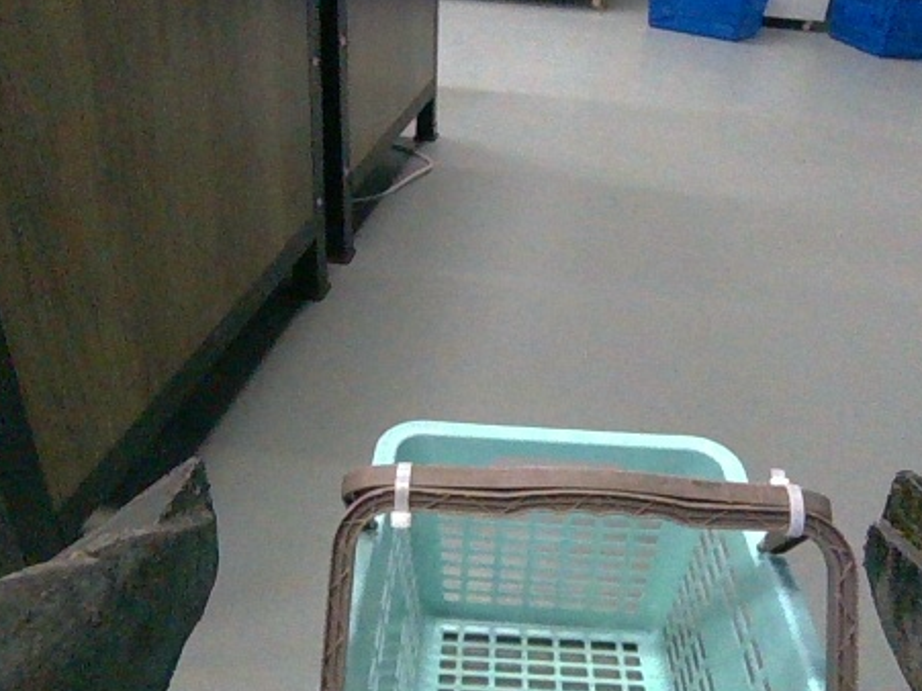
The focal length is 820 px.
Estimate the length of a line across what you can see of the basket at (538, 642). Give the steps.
True size ≈ 28.1 cm
Edges: (328, 610), (855, 610)
Size in pixels = 855 − 328 = 527 px
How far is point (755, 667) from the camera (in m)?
0.520
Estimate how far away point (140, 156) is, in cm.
70.6
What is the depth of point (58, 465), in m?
0.635
